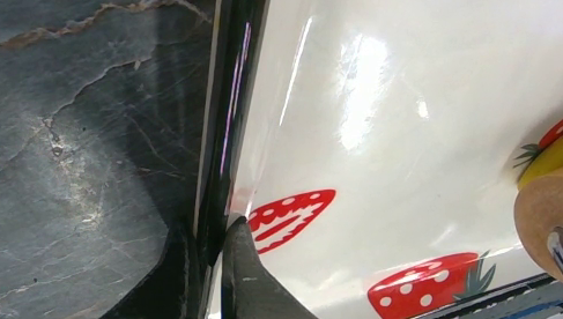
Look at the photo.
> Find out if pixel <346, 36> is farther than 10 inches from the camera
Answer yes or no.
no
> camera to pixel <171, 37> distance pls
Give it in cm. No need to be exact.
Approximately 10 centimetres.
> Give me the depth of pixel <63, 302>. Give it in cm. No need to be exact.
Roughly 16 centimetres from the viewpoint.
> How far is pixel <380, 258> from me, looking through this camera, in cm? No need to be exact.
That's 22 centimetres.
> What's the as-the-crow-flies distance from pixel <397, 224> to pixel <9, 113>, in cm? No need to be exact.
It comes to 15 centimetres.
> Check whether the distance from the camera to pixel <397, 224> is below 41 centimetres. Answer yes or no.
yes
